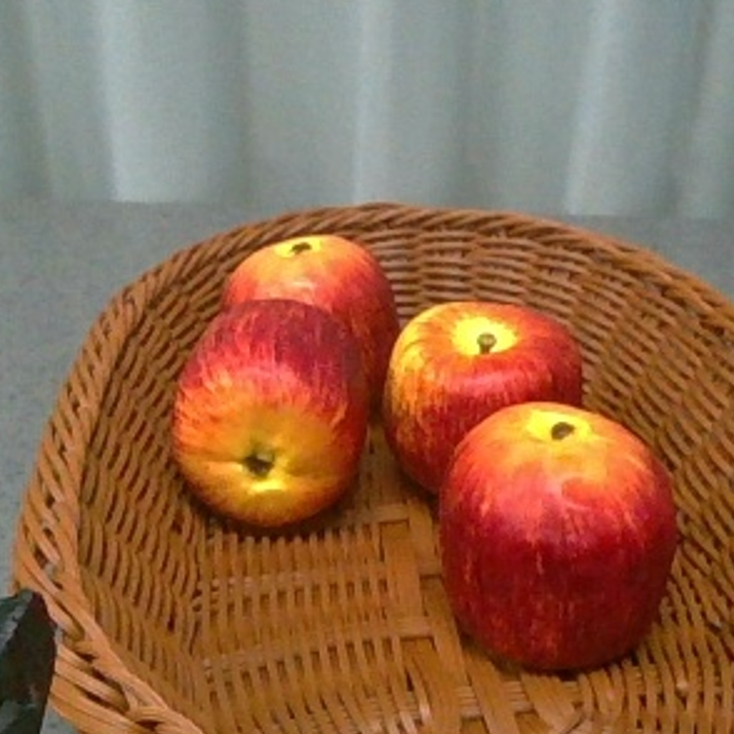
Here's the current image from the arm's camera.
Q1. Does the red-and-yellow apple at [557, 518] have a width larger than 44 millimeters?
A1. yes

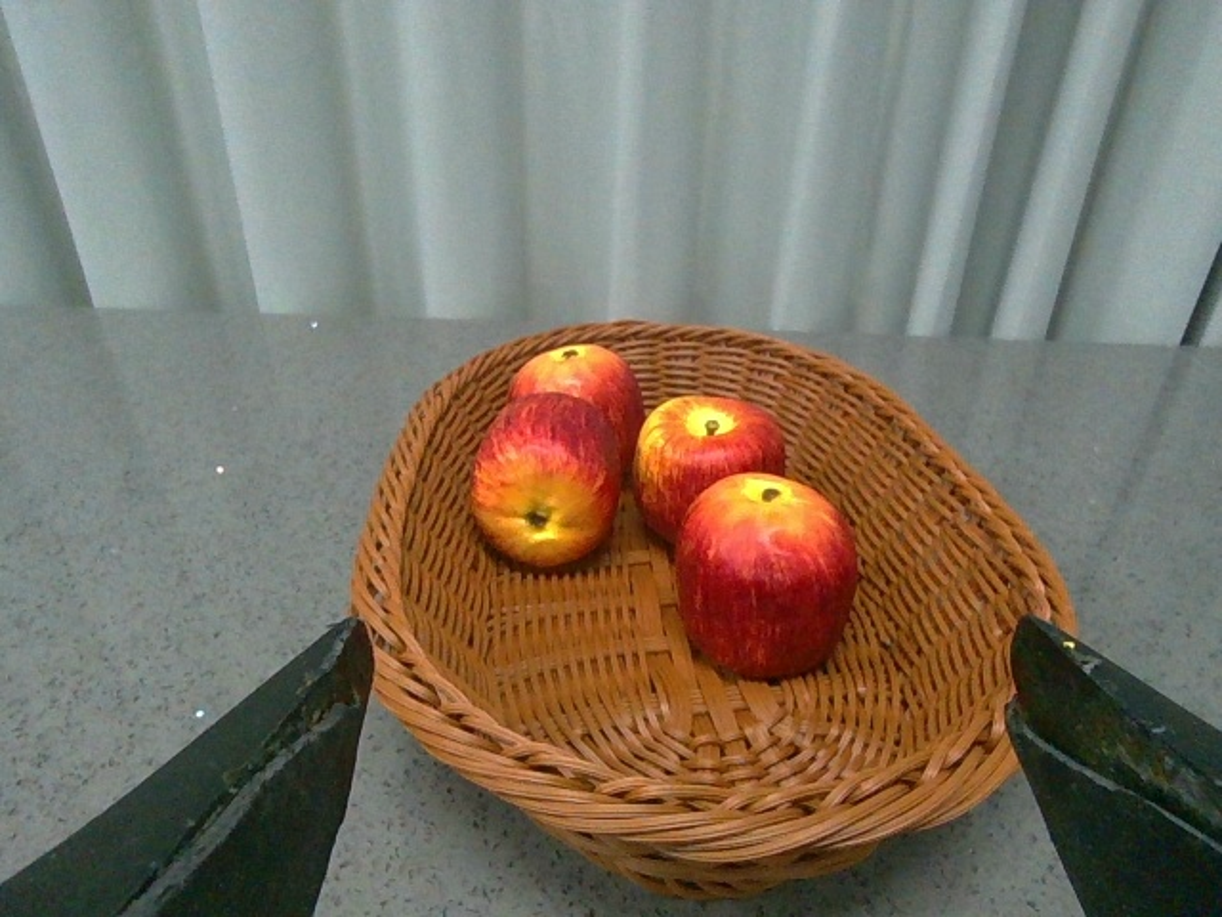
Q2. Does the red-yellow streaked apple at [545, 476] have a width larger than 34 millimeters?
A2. yes

